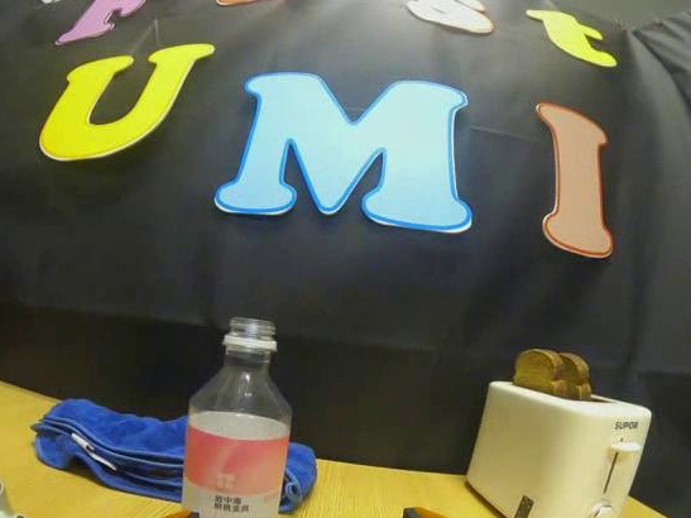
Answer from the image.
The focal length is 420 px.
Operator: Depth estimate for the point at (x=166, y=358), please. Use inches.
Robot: 20.5 in.
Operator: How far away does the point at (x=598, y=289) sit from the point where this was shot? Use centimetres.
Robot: 54.9 cm.
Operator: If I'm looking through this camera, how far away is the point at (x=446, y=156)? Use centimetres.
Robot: 58.5 cm.
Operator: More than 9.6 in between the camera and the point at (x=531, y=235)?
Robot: Yes.
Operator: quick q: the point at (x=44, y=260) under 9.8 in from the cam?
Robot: No.
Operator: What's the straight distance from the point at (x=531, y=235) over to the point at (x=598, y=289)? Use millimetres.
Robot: 147 mm.
